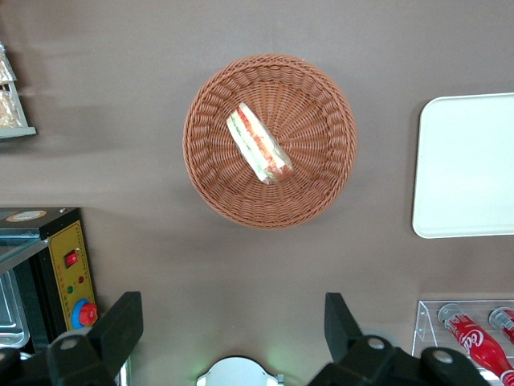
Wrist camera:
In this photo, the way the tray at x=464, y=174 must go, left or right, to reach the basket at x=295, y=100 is left.
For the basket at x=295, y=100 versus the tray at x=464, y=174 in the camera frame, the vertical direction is up.
